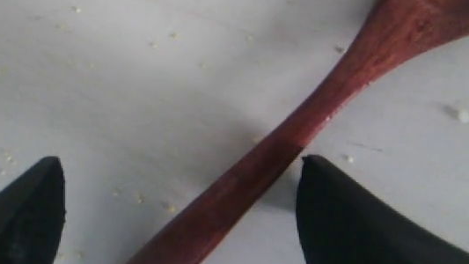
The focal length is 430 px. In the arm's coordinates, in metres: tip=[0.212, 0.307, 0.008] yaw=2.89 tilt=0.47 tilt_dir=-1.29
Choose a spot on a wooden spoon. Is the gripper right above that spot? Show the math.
Wooden spoon: at (419, 13)
Spot straight below the gripper: (195, 176)
Gap right in the picture ≈ 0.062 m
Gap up in the picture ≈ 0.049 m
Picture right, in the arm's axes = (cos(yaw), sin(yaw)) = (cos(2.89), sin(2.89)) = (-0.969, 0.249)
Picture up, in the arm's axes = (-sin(yaw), cos(yaw)) = (-0.249, -0.969)
Move = gap right × picture right + gap up × picture up = 0.062 × (-0.969, 0.249) + 0.049 × (-0.249, -0.969) = (-0.072, -0.032) m
Goal = tip + move = (0.212, 0.307) + (-0.072, -0.032) = (0.140, 0.275) m
Length of the move = √((-0.072)² + (-0.032)²) = 0.079 m
Lined up (within 0.02 m)? 0.079 ≥ 0.02, so no
